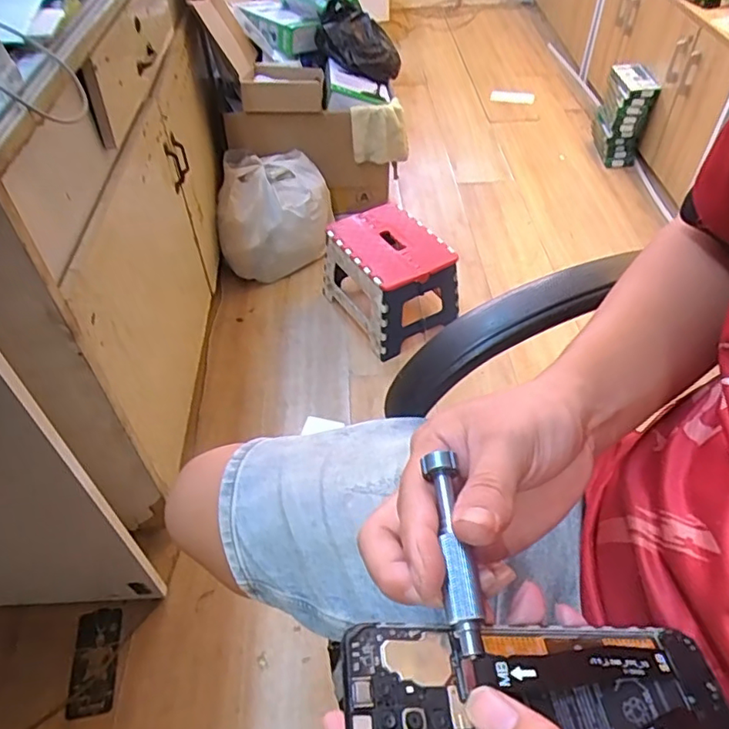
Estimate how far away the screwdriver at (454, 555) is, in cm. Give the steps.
Edges: (437, 450), (473, 658)
Physical size across the view ≈ 9.0 cm
Size in the image = √((473 - 437)² + (658 - 450)²) = 211 px
Focal length ≈ 580 px
Depth = focal length × physical size / size in the image = 580 × 9.0 / 211 = 24.7 cm
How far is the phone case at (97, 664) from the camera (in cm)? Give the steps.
Edges: (103, 607), (87, 717)
Physical size across the view ≈ 17.9 cm
Size in the image = √((103 - 87)² + (717 - 607)²) = 111 px
Depth = focal length × physical size / size in the image = 580 × 17.9 / 111 = 93.5 cm
